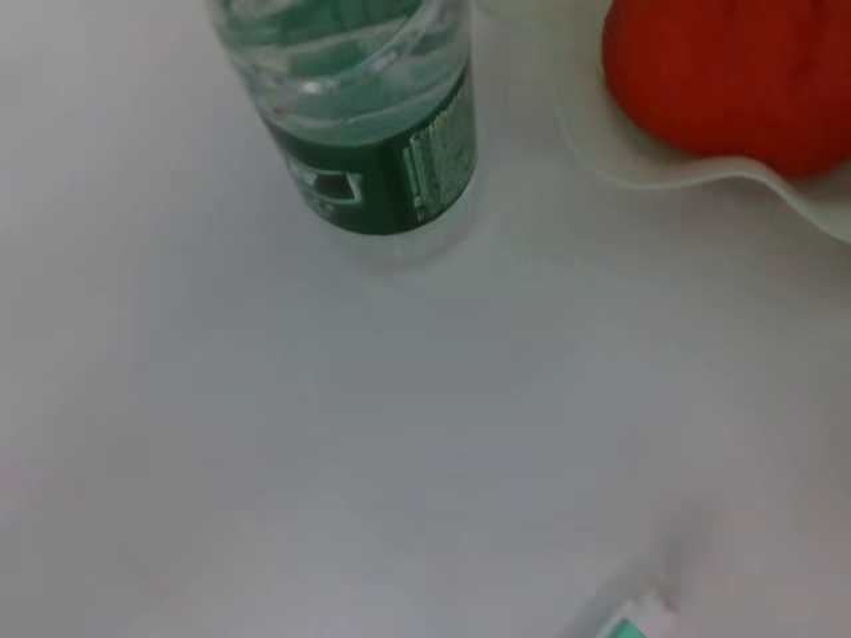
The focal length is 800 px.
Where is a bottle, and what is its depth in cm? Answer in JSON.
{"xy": [379, 133], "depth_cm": 19.8}
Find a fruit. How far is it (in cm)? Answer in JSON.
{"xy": [731, 80], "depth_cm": 22.4}
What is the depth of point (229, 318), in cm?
27.0
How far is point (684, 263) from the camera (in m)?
0.262
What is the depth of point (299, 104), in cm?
19.0
